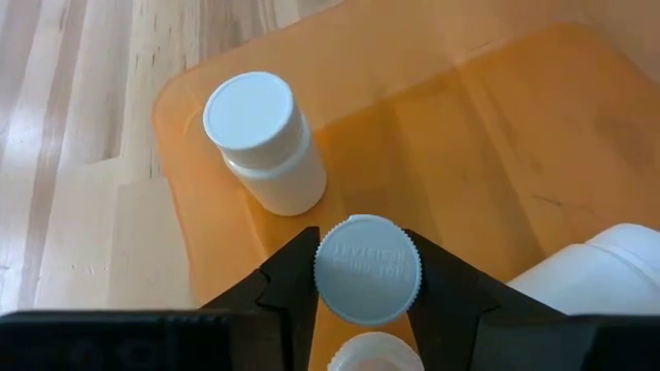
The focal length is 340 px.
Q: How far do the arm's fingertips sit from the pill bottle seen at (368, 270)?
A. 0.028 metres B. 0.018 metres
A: A.
